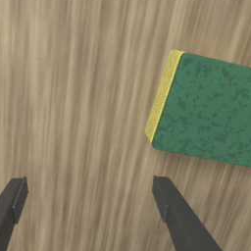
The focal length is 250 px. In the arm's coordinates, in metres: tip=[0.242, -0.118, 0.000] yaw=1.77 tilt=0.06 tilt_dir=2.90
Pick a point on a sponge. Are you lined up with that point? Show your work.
Sponge: at (231, 112)
Spot straight below the gripper: (86, 128)
Offset right in the picture: about 0.097 m
Offset up in the picture: about 0.022 m
Picture right, in the arm's axes = (cos(yaw), sin(yaw)) = (cos(1.77), sin(1.77)) = (-0.198, 0.980)
Picture up, in the arm's axes = (-sin(yaw), cos(yaw)) = (-0.980, -0.198)
Move = offset right * picture right + offset up * picture up = 0.097 * (-0.198, 0.980) + 0.022 * (-0.980, -0.198) = (-0.041, 0.091) m
Goal = tip + move = (0.242, -0.118) + (-0.041, 0.091) = (0.201, -0.027) m
Length of the move = sqrt((-0.041)^2 + 0.091^2) = 0.100 m
Lined up (within 0.02 m)? 0.100 >= 0.02, so no
